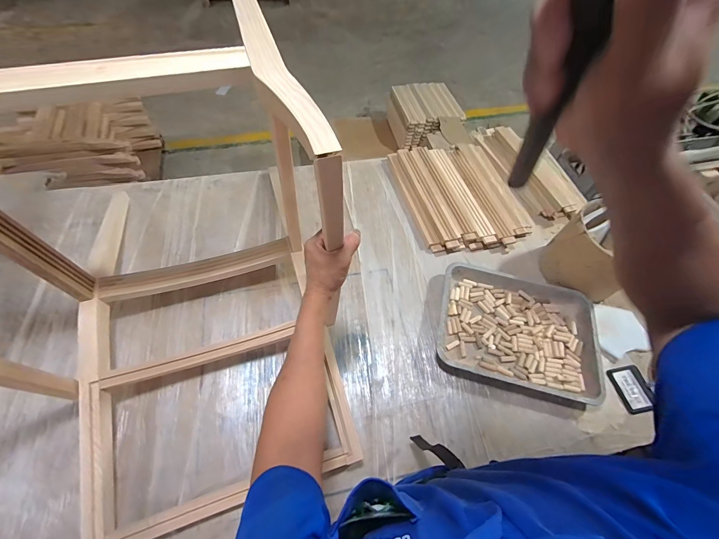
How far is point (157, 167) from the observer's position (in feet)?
6.653

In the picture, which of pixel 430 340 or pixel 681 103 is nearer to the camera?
pixel 681 103

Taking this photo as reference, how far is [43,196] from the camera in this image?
100.6 centimetres

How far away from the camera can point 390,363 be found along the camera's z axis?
2.505 ft

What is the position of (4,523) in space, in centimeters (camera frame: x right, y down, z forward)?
(-63.6, 45.5, 56.5)

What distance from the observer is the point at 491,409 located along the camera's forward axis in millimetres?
713

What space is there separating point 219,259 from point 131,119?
1657 millimetres

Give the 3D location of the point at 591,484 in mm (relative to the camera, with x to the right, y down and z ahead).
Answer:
(182, 169, 247)

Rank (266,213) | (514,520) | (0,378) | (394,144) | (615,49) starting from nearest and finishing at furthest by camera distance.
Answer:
(615,49), (514,520), (0,378), (266,213), (394,144)

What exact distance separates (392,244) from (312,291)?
503 millimetres

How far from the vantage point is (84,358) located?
0.638m

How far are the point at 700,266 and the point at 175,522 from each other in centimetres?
83.7

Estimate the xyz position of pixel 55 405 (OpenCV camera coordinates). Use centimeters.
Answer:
(-64.9, 29.2, 67.4)

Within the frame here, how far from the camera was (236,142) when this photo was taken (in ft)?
7.713

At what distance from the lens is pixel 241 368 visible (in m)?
0.737

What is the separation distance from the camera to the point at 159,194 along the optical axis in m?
1.005

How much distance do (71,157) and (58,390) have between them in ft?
4.289

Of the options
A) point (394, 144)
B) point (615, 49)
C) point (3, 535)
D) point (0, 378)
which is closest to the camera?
point (615, 49)

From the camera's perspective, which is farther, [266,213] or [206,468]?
[266,213]

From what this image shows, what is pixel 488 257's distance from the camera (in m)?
0.951

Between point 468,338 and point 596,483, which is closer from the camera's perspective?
point 596,483

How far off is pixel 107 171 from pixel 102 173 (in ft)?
0.074

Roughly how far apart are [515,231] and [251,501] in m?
0.925
